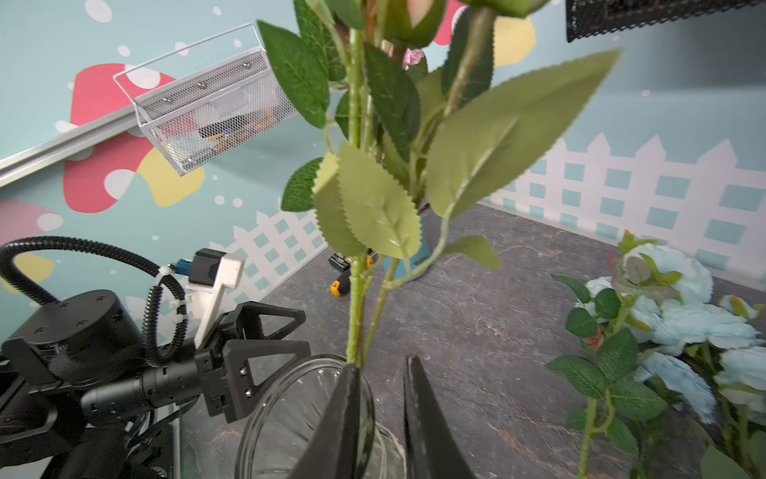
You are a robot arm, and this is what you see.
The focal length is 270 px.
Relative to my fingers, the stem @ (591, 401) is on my right.
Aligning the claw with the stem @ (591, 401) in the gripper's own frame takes 22.1 cm right and 18.2 cm down.
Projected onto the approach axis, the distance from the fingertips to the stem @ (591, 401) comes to 11.3 cm.
